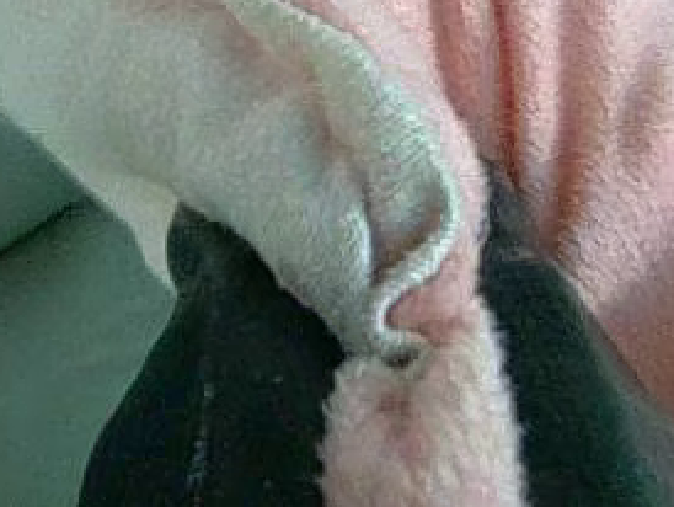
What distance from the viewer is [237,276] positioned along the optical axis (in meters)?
0.07

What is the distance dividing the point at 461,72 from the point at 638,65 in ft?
0.06

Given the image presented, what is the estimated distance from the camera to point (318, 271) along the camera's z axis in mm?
68

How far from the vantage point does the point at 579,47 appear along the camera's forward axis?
10.1 centimetres

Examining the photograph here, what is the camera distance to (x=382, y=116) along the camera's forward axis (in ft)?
0.23

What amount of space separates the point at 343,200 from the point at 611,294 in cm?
3.2

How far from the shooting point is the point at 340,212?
0.07m

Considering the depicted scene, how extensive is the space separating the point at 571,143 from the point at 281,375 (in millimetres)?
45

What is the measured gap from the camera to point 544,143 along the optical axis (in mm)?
95

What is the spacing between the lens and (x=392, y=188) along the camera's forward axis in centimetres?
6.8

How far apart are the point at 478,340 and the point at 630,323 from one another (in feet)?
0.10

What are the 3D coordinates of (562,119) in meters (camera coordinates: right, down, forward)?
(0.022, -0.013, 0.098)

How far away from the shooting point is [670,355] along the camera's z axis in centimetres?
8.6

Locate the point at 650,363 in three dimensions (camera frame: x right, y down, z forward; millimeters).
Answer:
(26, 9, 86)

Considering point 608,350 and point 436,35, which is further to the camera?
point 436,35

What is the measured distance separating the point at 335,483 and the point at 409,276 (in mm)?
14

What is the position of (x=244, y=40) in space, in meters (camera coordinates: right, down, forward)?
(-0.007, -0.017, 0.080)

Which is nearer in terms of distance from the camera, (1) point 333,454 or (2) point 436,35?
(1) point 333,454

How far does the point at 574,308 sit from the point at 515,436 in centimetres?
1.1

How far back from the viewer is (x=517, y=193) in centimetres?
9.5

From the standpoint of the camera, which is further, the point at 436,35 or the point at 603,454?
the point at 436,35
